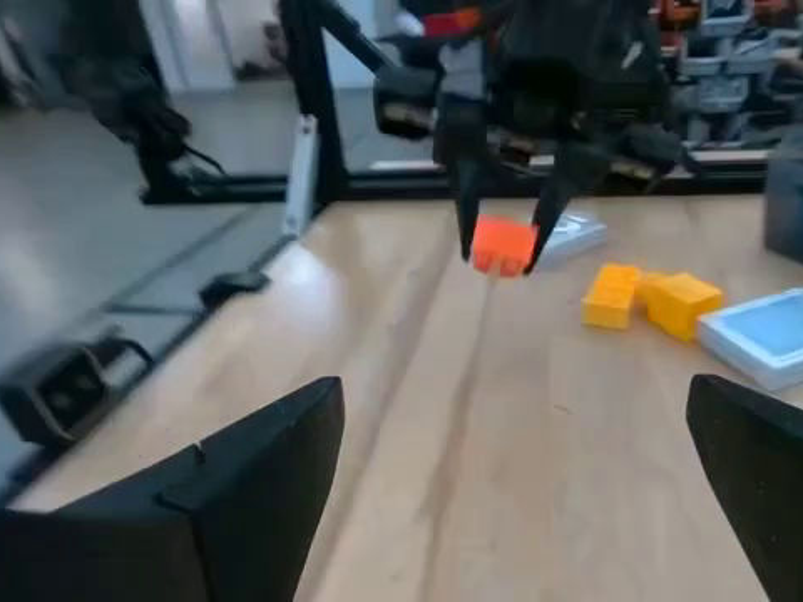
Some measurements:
The yellow brick at (681, 298) and the orange brick at (502, 243) sit about 0.153 m from each other.
From where the picture was taken, the orange brick at (502, 243) is about 0.284 m away.
In reality, the yellow brick at (681, 298) is 0.039 m wide.
The camera depth at the yellow brick at (681, 298) is 0.366 m.
The orange brick at (502, 243) is approximately 0.031 m in width.
